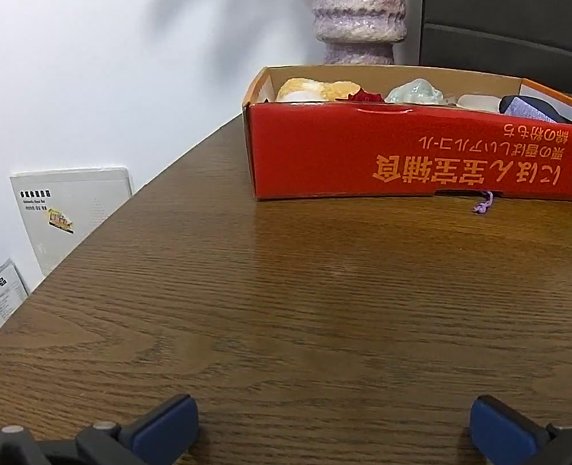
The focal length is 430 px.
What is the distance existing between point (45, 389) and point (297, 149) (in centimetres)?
20.6

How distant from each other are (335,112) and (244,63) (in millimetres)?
490

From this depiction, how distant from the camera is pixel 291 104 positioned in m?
0.27

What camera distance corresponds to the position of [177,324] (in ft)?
0.64

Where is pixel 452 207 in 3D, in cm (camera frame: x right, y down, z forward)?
(11.6, -2.0, 28.5)

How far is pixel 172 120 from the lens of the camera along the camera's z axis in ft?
2.56

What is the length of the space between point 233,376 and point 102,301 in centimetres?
9.6

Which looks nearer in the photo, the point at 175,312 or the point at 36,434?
the point at 36,434

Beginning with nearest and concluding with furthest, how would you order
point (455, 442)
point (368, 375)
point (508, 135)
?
point (455, 442) < point (368, 375) < point (508, 135)

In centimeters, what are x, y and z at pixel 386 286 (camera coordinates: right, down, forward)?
(5.1, 2.7, 21.0)

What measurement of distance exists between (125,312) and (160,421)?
0.11 metres

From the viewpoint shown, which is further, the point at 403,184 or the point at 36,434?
the point at 403,184

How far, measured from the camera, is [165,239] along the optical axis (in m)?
0.27

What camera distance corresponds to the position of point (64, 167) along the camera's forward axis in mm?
904

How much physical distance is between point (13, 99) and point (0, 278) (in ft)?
1.83

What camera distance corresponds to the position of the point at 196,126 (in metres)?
0.78

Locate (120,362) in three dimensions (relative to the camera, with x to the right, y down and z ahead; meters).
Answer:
(-0.075, 0.055, 0.175)

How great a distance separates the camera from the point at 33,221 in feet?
3.31

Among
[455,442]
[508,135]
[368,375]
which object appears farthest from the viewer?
[508,135]

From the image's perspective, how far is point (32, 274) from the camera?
1.14 meters

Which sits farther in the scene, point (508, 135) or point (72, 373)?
point (508, 135)

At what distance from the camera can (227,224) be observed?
278 millimetres

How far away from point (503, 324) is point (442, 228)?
0.09 m
